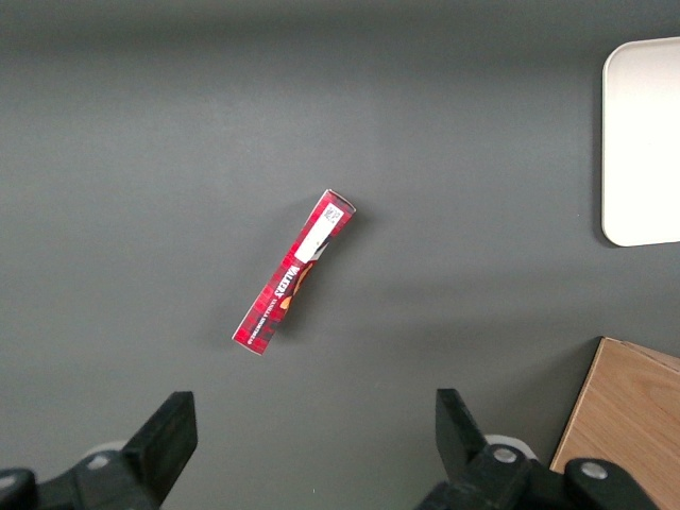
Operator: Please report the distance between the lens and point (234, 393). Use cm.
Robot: approximately 58.7 centimetres
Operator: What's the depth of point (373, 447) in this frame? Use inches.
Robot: approximately 23.9 inches
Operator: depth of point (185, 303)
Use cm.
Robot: approximately 56.6 centimetres
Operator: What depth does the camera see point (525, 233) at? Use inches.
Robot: approximately 22.0 inches
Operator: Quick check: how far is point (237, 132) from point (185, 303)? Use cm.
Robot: approximately 24.1 centimetres
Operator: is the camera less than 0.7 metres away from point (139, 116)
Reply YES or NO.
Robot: YES
